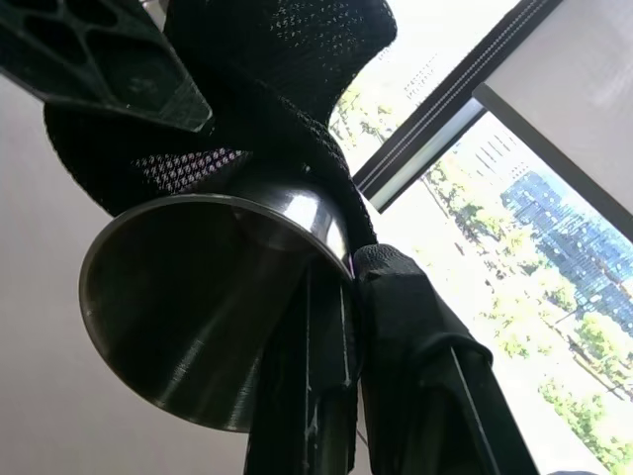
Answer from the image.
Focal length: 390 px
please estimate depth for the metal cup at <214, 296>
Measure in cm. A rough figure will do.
approx. 12 centimetres

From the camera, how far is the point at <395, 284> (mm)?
approx. 68 millimetres

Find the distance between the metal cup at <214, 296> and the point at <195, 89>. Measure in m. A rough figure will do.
approx. 0.06 metres

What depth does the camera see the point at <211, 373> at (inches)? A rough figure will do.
approx. 4 inches

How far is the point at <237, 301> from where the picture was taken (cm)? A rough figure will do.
approx. 12 centimetres

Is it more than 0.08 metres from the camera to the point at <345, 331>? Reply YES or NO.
NO

